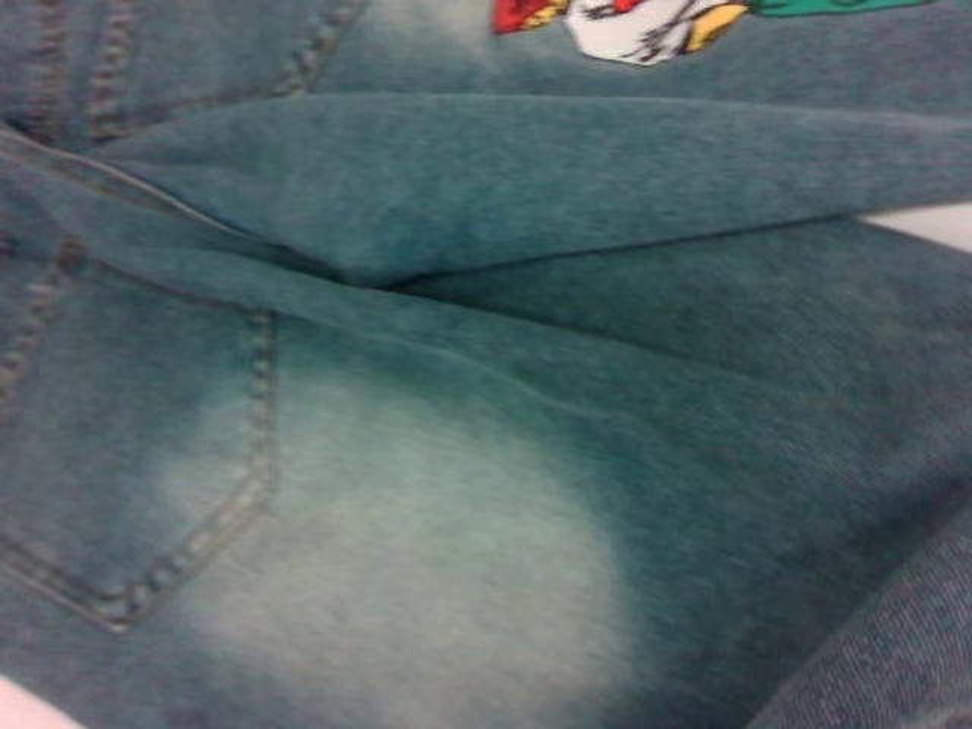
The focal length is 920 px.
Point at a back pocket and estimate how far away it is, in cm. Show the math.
Pixel: (137, 401)
Endpoints: (136, 280), (136, 621)
Apparent span = 621 − 280 = 341 px
Actual span ≈ 11.8 cm
Distance from the camera = focal length × actual span / apparent span = 920 × 11.8 / 341 = 31.8 cm
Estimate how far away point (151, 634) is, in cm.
27.9
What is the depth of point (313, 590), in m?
0.259
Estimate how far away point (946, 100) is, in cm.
22.1
